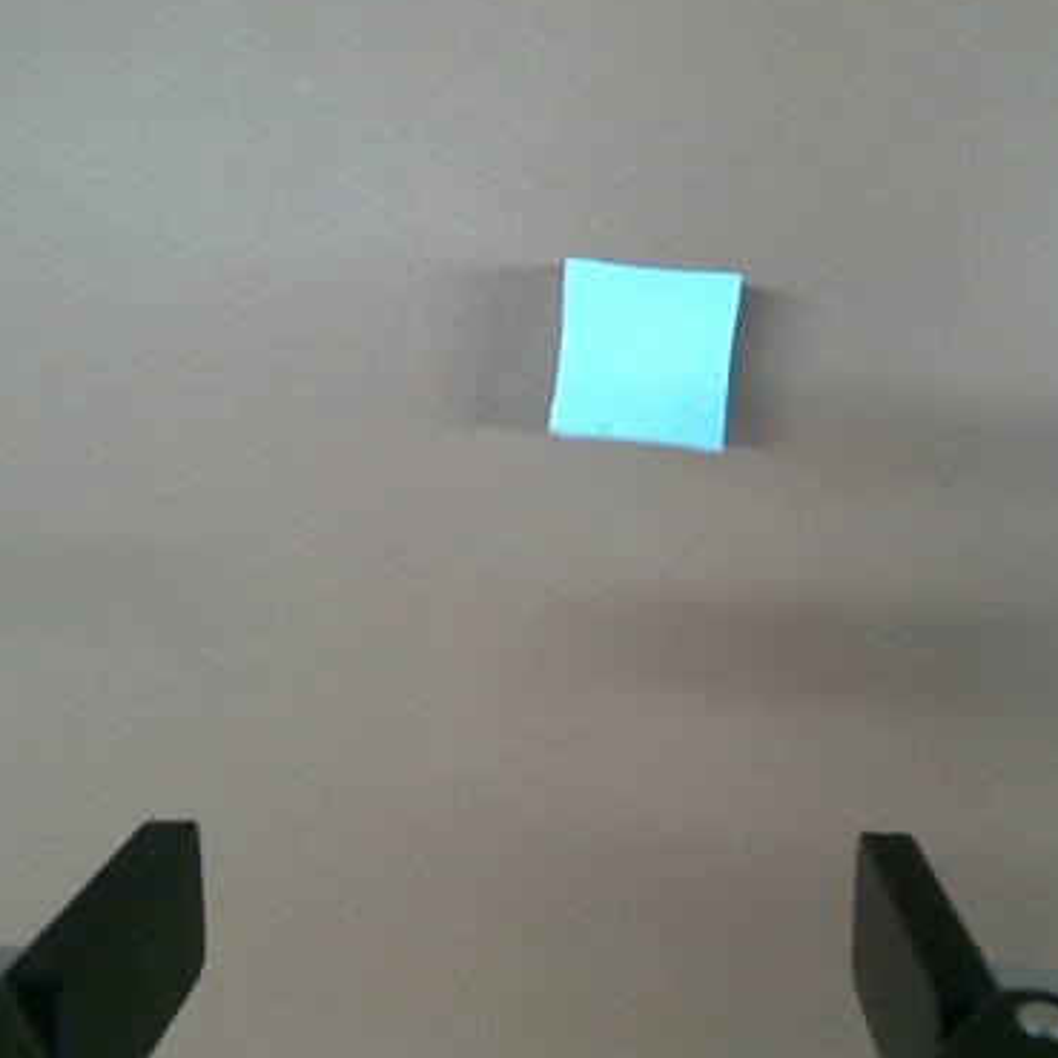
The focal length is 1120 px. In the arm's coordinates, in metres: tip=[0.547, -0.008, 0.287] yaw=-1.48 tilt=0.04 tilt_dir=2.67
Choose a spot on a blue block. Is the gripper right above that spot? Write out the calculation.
Blue block: pixel (643, 336)
Going straight down, the gripper lands at: (589, 548)
Offset right in the image ≈ 0.022 m
Offset up in the image ≈ 0.082 m
Image right, in the arm's axes = (cos(yaw), sin(yaw)) = (cos(-1.48), sin(-1.48)) = (0.091, -0.996)
Image up, in the arm's axes = (-sin(yaw), cos(yaw)) = (0.996, 0.091)
Move = offset right × image right + offset up × image up = 0.022 × (0.091, -0.996) + 0.082 × (0.996, 0.091) = (0.084, -0.014) m
Target = tip + move = (0.547, -0.008) + (0.084, -0.014) = (0.631, -0.022) m
Distance to move = √(0.084² + (-0.014)²) = 0.085 m
Lined up (within 0.02 m)? 0.085 ≥ 0.02, so no
